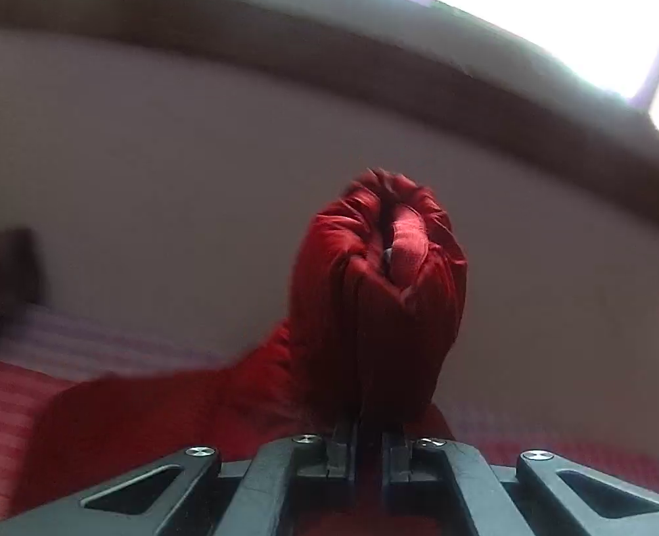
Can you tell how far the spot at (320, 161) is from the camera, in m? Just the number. 0.491
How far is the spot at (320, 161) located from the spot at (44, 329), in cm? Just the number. 36.7
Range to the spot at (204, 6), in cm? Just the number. 42.7
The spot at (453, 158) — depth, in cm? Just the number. 49.1
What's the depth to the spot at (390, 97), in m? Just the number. 0.464
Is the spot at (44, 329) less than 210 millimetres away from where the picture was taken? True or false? False.
